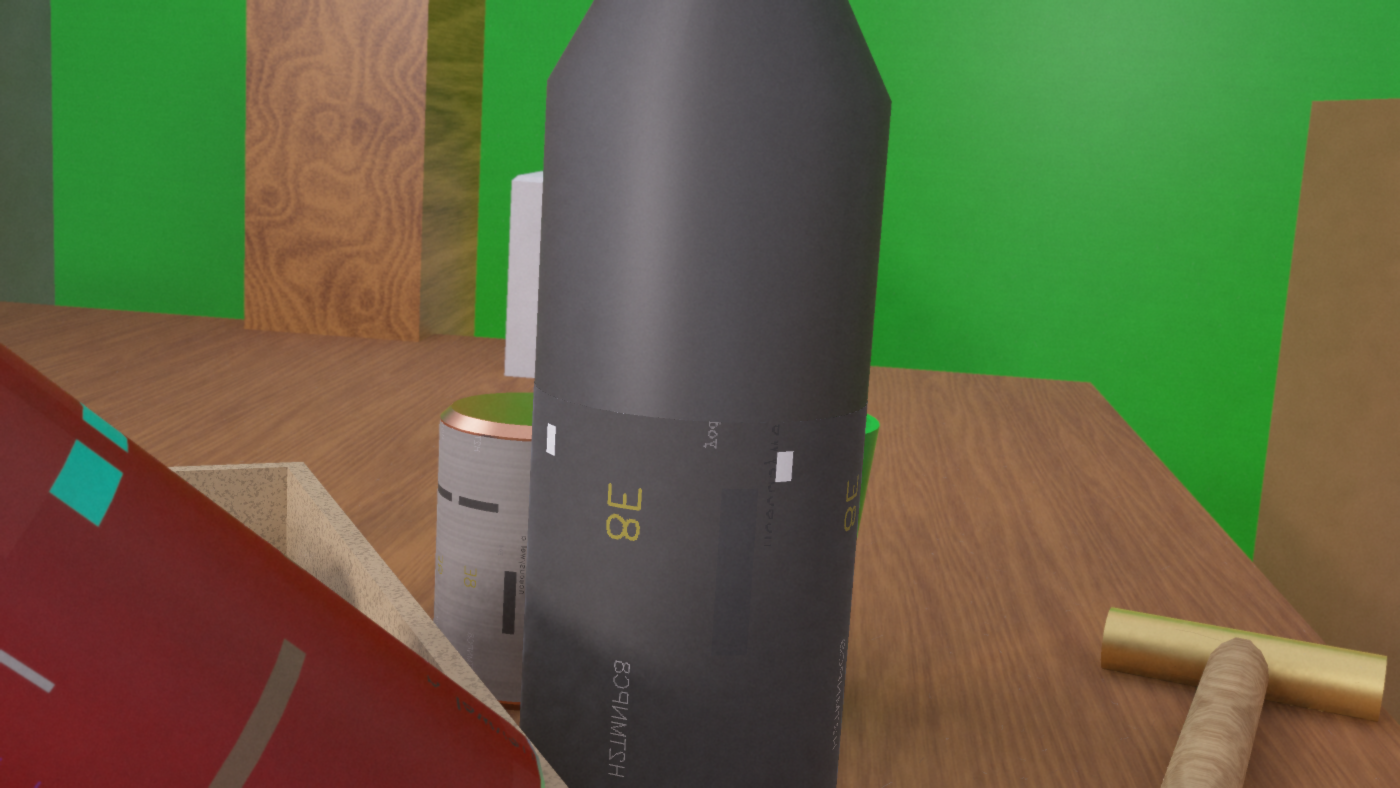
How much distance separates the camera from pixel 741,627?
38.2 cm
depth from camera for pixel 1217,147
237.4 cm
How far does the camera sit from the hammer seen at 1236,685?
59.2 cm
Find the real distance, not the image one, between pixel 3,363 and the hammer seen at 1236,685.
50.0 cm
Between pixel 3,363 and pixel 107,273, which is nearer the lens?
pixel 3,363
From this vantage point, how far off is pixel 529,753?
24.5 cm
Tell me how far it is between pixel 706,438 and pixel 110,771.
19.9 cm
